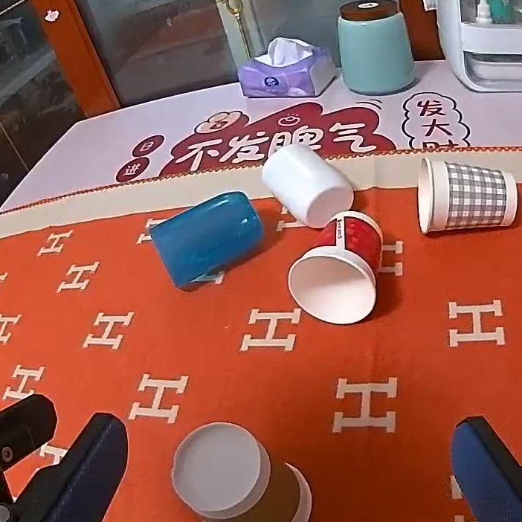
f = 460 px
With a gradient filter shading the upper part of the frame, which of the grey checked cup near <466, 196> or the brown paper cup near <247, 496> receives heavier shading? the grey checked cup
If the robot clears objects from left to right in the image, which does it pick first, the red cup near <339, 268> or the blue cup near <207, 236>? the blue cup
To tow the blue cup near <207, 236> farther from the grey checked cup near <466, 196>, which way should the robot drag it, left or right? left
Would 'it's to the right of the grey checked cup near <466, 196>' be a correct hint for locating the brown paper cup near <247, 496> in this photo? no
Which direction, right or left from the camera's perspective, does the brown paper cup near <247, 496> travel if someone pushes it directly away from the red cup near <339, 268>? left
